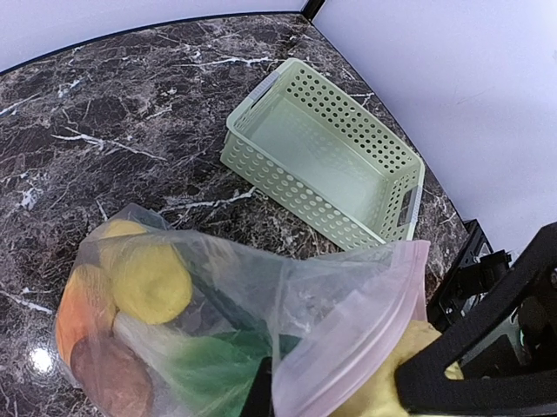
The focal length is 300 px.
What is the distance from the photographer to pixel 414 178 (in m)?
0.462

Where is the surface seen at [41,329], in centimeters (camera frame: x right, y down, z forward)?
(-25.3, 13.2, 24.2)

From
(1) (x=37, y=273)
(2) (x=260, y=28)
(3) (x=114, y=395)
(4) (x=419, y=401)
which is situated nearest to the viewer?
(4) (x=419, y=401)

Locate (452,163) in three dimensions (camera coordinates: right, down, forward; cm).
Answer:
(45.0, -11.4, 64.0)

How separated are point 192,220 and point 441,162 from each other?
620mm

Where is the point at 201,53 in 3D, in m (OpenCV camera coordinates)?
(-0.125, -0.281, 0.476)

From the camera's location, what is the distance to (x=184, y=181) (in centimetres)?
37.8

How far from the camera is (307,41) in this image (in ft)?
2.045

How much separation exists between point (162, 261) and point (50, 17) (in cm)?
44.7

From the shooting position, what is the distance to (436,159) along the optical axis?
26.44 inches

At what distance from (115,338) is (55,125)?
30.0 cm

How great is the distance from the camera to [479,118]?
53.8cm

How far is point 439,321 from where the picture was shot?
1.549 ft

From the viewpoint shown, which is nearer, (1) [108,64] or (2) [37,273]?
(2) [37,273]

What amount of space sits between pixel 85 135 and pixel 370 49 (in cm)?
67.8

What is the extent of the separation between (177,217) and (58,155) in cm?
18.4

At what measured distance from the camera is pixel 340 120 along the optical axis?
49.2 centimetres

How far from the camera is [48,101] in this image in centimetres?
33.1

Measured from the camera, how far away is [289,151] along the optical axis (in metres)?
0.464

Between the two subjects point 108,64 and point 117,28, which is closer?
point 108,64

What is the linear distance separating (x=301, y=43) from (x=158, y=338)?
64.7cm

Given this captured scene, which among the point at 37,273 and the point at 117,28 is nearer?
the point at 37,273

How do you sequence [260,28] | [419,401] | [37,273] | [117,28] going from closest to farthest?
[419,401]
[37,273]
[117,28]
[260,28]
